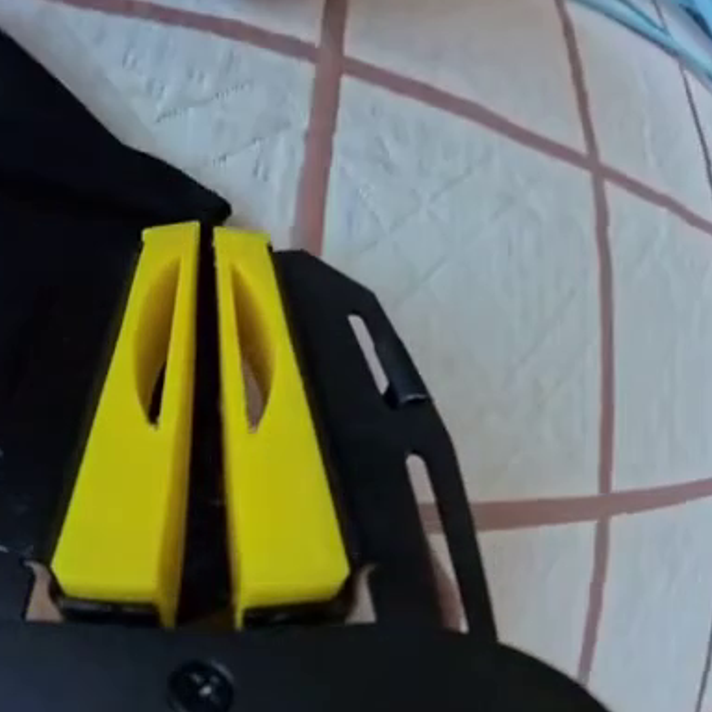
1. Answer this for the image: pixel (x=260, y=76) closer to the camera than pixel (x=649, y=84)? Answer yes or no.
yes
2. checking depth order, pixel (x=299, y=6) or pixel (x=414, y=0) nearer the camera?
pixel (x=299, y=6)
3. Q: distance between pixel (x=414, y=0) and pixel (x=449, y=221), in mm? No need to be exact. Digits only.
133
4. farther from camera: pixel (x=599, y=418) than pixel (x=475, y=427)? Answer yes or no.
yes
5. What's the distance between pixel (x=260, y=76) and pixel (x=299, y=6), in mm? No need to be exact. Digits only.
52
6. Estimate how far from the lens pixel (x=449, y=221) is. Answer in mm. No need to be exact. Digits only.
224
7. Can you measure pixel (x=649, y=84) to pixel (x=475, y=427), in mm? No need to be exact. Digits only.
346
